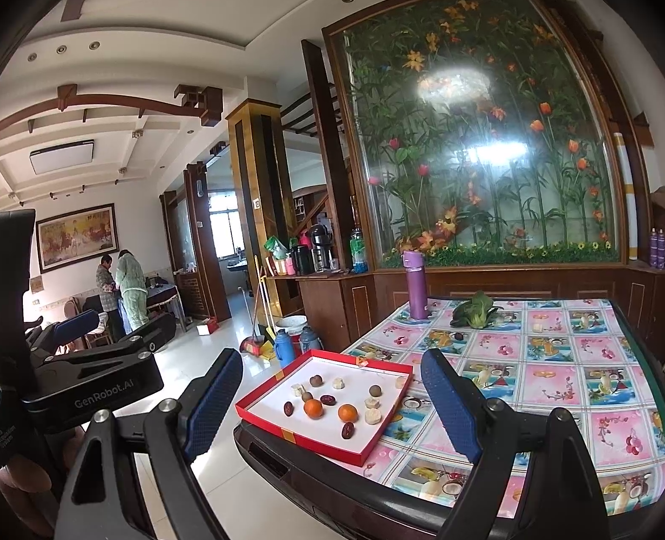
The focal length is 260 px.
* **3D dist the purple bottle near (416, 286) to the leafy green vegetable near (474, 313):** 0.7 ft
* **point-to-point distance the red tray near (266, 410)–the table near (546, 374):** 1.9 ft
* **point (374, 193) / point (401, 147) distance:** 1.3 ft
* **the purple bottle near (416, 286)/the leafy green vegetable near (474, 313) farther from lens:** The purple bottle
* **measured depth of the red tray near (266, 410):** 1.4 ft
